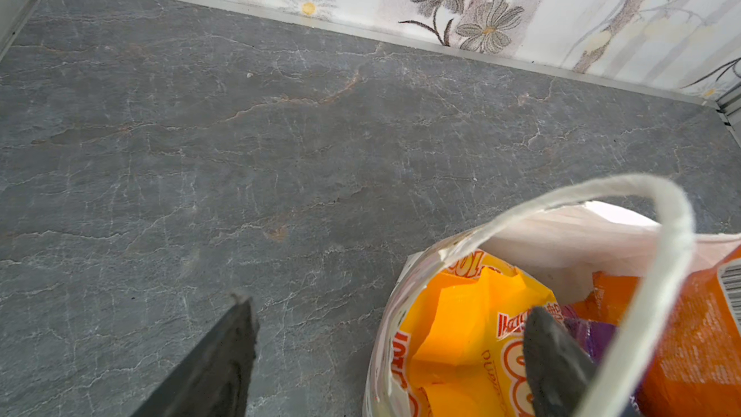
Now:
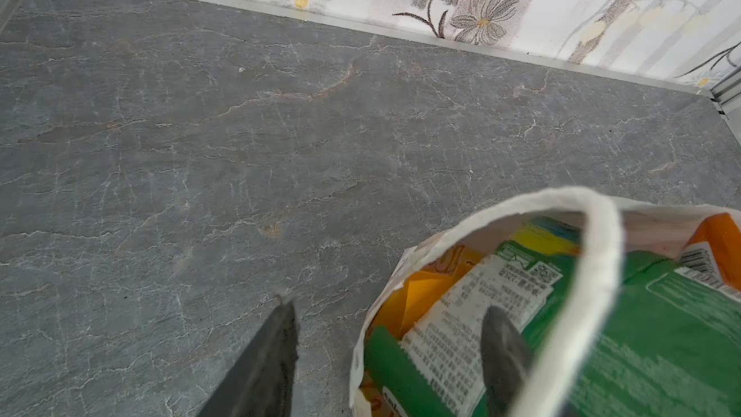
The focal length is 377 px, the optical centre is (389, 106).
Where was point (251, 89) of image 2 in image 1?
[258, 94]
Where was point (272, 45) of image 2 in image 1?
[279, 51]
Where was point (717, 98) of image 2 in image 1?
[722, 109]
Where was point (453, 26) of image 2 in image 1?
[458, 34]
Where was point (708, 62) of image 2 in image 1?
[713, 73]
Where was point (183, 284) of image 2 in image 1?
[189, 286]
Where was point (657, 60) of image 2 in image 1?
[662, 71]
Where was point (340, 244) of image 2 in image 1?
[344, 250]
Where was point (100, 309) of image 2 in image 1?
[108, 310]
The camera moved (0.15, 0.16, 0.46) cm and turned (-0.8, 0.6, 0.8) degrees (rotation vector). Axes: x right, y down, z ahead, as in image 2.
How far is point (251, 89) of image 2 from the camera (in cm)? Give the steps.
Match in image 1: (258, 94)
Lens distortion: small
Corrected for the turn = (258, 94) rotated by (0.8, -0.6, -0.8) degrees = (253, 91)
Disparity in x = 253 - 251 = 2 px, too small to triangulate
Estimated depth ≈ 43.5 cm
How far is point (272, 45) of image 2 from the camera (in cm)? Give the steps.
Match in image 1: (279, 51)
Lens distortion: small
Corrected for the turn = (279, 51) rotated by (0.8, -0.6, -0.8) degrees = (274, 47)
Disparity in x = 274 - 272 = 2 px, too small to triangulate
Estimated depth ≈ 47.7 cm
